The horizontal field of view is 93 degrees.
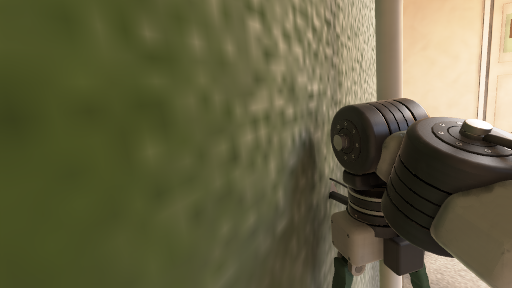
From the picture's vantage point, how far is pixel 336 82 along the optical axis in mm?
378

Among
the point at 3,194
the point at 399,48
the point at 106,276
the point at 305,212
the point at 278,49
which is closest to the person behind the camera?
the point at 3,194

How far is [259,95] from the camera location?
176 mm

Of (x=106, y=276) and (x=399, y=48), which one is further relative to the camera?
(x=399, y=48)

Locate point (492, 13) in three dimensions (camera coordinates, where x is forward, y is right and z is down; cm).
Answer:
(368.5, 357.9, -197.5)

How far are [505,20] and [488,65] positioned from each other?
637mm

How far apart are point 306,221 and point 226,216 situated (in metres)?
0.14

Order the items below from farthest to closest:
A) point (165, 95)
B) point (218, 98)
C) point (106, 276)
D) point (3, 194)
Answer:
1. point (218, 98)
2. point (165, 95)
3. point (106, 276)
4. point (3, 194)

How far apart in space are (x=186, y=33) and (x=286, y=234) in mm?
178

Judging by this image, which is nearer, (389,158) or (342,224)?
(389,158)

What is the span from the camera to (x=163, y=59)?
0.345ft

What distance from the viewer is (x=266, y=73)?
18.4 cm

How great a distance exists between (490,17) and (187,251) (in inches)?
215.39

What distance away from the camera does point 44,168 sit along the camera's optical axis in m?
0.07

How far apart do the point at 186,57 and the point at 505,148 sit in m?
0.20

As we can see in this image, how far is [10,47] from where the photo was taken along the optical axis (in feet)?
0.21

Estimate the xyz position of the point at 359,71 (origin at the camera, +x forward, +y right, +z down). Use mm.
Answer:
(575, 244, -171)

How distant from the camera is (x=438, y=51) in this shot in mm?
4115

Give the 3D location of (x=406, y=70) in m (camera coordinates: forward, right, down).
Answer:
(4.400, 2.719, -1.328)

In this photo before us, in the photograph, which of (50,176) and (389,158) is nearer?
(50,176)

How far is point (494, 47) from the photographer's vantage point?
146.81 inches

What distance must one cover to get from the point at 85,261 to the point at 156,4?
100 mm

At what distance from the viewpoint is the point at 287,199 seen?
219mm
